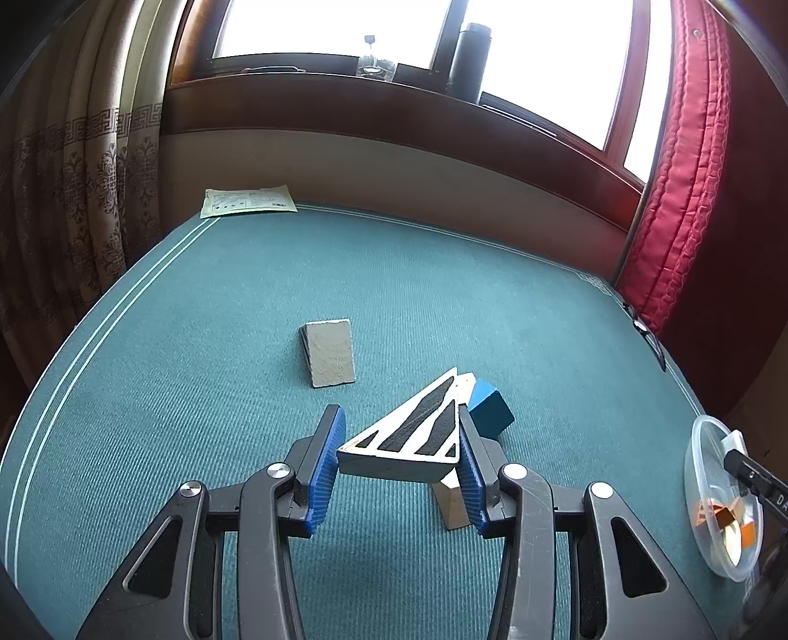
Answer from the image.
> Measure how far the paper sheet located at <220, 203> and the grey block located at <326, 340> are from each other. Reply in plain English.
My estimate is 0.362 m.
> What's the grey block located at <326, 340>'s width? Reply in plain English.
About 0.031 m.
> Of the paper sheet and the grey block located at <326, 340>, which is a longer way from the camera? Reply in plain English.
The farther one is the paper sheet.
